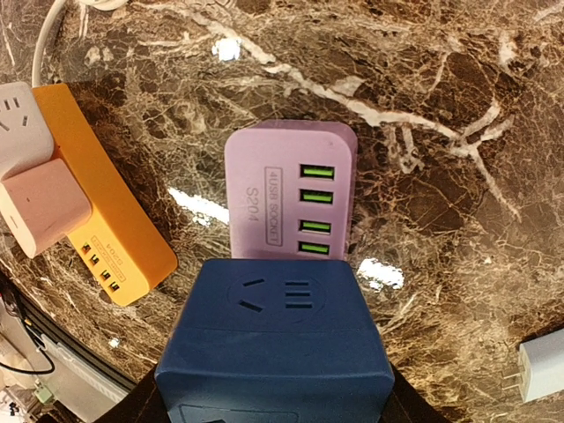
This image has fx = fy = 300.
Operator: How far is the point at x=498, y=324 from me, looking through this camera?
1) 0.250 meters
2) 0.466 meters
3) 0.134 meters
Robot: 3)
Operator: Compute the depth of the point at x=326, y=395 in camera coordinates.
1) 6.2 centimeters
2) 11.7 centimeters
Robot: 1)
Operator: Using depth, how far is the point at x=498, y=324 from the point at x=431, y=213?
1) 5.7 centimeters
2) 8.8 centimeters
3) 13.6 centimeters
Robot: 2)
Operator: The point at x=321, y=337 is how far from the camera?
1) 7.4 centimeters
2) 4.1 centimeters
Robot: 1)
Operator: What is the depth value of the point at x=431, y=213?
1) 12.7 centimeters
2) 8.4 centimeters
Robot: 1)
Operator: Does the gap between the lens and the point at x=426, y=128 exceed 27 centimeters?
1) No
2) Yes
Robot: 1)
